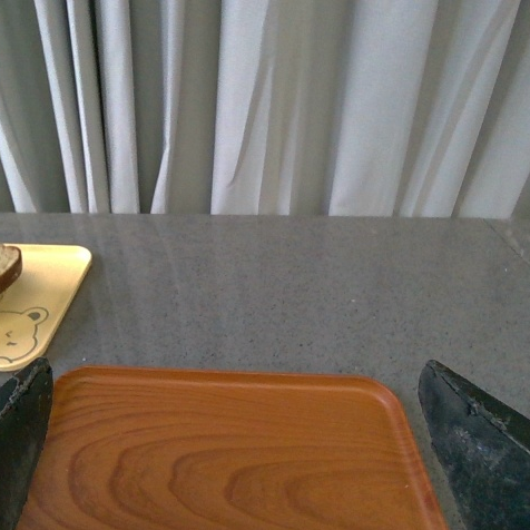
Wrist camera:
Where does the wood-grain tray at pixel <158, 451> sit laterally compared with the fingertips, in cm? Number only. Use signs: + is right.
-4.1
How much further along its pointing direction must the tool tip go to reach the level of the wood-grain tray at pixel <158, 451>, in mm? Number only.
155
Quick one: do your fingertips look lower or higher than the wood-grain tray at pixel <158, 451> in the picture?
higher
